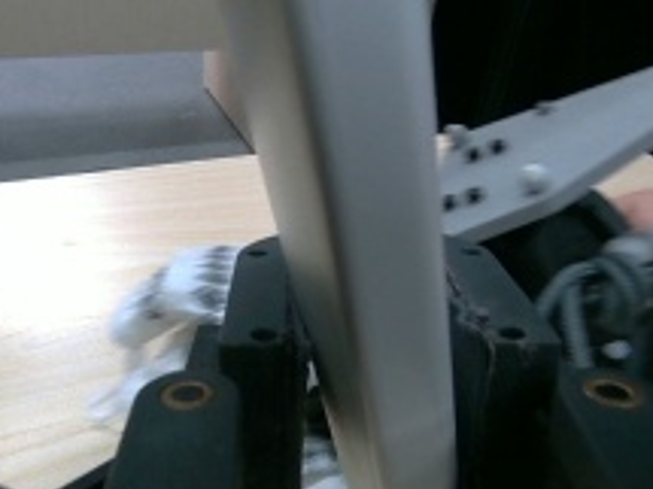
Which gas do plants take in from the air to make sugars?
Carbon dioxide
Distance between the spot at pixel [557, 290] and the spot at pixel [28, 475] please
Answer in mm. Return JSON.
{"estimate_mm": 223}
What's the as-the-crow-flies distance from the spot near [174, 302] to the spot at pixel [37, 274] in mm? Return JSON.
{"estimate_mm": 128}
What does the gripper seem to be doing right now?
Holding a pale, flat-sided object
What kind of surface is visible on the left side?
A light wood-look surface
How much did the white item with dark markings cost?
I can't tell its price from a photo.
